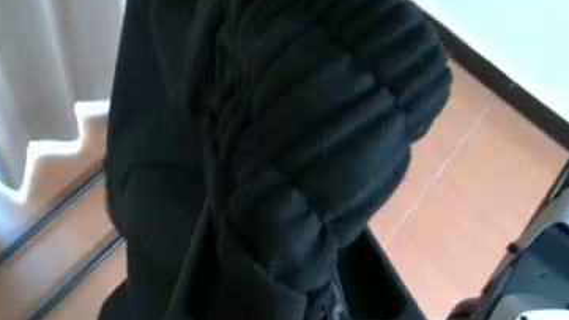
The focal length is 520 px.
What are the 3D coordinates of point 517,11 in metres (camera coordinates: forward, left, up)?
(1.630, -0.686, 0.438)

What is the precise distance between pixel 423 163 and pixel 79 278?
1017mm

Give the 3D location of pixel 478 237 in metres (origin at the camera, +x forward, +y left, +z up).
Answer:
(1.506, -0.542, -0.220)

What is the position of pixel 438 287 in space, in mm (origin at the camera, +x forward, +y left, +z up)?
(1395, -405, -340)

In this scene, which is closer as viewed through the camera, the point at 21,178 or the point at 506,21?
the point at 21,178

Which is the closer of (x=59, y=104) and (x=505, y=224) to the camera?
(x=59, y=104)

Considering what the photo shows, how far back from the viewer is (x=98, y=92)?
1.32 m

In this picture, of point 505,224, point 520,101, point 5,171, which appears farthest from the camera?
point 520,101

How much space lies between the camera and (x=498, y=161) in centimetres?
166.2

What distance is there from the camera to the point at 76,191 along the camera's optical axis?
1.26 meters

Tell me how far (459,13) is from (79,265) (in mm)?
1388

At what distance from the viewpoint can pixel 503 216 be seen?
156.2 centimetres

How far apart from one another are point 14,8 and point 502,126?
1459 mm

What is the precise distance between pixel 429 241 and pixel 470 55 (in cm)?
70.1

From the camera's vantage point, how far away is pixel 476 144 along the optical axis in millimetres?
1677

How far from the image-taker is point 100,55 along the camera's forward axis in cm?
119.2

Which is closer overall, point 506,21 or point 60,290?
point 60,290

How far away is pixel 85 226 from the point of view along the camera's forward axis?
1.23m

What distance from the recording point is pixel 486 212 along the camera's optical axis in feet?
5.11

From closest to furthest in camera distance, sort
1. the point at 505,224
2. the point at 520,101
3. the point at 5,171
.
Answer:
the point at 5,171 < the point at 505,224 < the point at 520,101

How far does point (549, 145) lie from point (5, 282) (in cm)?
164.6

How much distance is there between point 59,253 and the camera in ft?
3.88

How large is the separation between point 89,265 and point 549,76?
1464 mm
